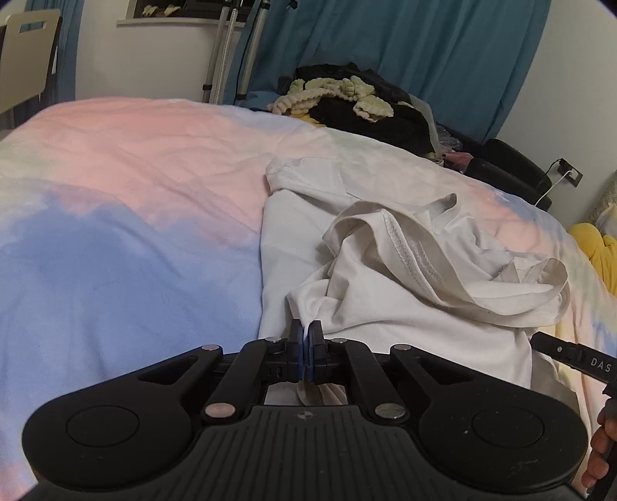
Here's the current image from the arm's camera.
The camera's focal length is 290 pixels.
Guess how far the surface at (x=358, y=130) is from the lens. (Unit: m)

1.036 meters.

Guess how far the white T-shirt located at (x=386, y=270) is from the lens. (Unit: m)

0.187 meters.

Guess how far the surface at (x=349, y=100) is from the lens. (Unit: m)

1.076 meters.

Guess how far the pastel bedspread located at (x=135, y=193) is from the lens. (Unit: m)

0.238 meters.

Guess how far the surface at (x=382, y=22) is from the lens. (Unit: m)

1.075 meters.

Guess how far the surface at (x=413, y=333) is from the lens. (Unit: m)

0.169 meters.

